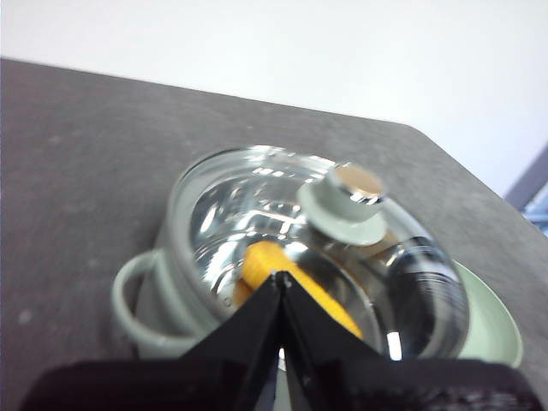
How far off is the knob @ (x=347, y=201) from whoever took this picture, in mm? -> 259 mm
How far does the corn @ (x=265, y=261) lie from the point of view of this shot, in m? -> 0.338 m
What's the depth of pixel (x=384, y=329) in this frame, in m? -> 0.363 m
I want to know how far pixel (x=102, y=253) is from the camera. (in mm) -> 390 mm
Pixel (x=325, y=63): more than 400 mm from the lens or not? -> Yes
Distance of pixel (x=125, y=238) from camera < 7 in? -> No
